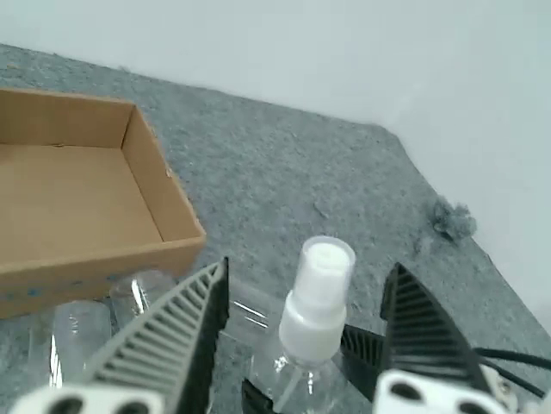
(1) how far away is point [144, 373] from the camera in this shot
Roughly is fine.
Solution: 8 centimeters
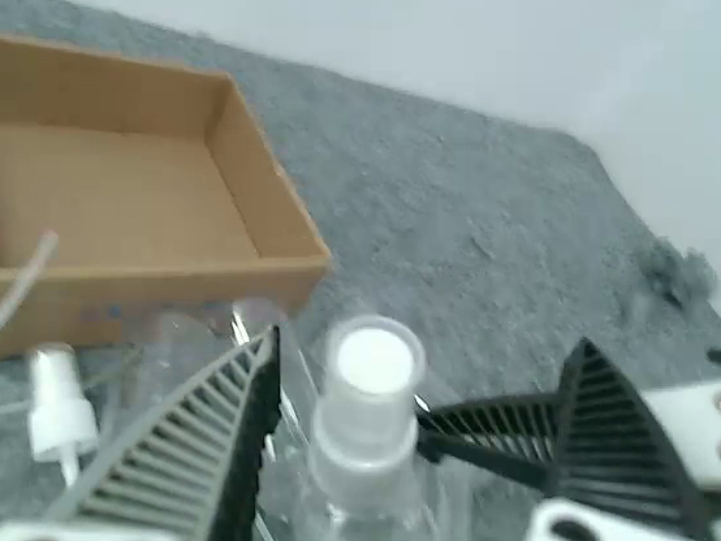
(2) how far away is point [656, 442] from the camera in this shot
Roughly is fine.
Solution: 9 centimeters
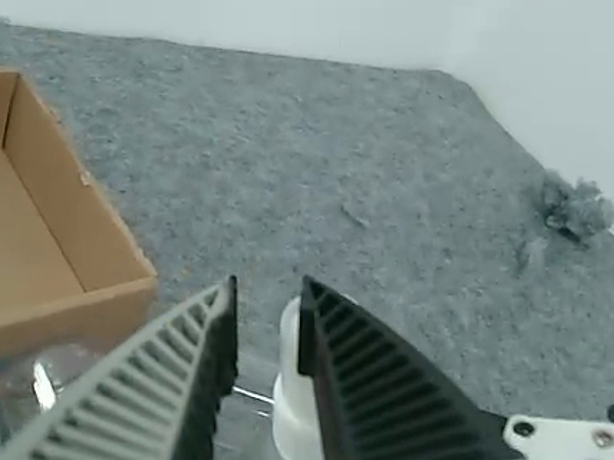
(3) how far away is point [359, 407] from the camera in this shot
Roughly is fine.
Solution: 10 centimeters
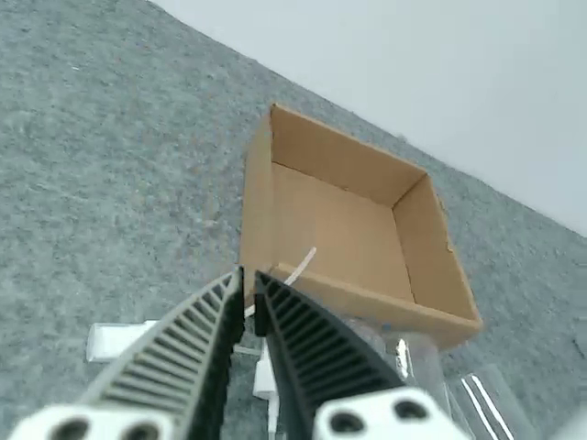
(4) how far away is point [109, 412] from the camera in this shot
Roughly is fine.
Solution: 7 centimeters
